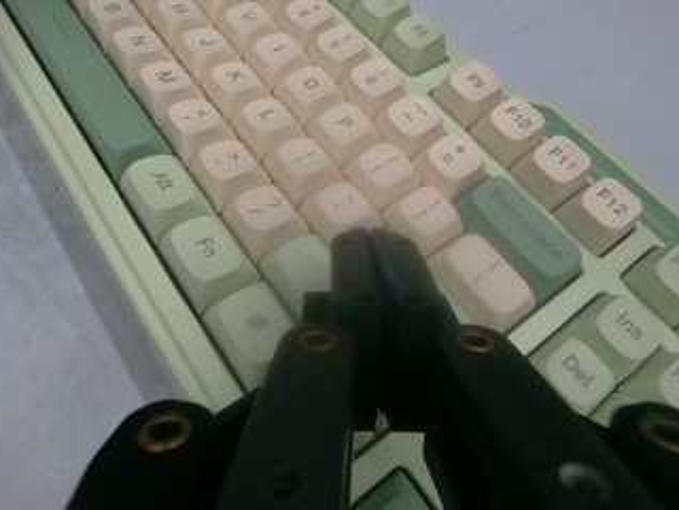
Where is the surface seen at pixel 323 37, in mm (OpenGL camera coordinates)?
(-5, 73, -155)

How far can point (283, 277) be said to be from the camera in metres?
0.113

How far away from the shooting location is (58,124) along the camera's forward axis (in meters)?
0.134

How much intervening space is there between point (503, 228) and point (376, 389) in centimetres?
6.7

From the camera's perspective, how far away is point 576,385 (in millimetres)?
109

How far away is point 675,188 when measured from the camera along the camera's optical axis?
0.202 metres

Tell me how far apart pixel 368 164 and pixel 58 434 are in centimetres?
10.7

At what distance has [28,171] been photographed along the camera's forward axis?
0.485 ft

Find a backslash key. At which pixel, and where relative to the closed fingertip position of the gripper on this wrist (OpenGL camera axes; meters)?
[482, 279], offset (0.030, 0.000, -0.007)

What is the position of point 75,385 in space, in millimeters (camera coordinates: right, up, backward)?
(-69, -34, -118)

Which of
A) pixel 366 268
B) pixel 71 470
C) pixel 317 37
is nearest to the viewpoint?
pixel 366 268

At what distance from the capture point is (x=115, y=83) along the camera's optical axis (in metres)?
0.137

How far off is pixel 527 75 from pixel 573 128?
0.081 meters

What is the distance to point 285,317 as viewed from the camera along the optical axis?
0.354ft

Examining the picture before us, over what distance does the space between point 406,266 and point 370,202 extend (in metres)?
0.045

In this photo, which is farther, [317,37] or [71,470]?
[317,37]

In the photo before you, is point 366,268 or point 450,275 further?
point 450,275

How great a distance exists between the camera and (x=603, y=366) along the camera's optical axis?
0.366ft
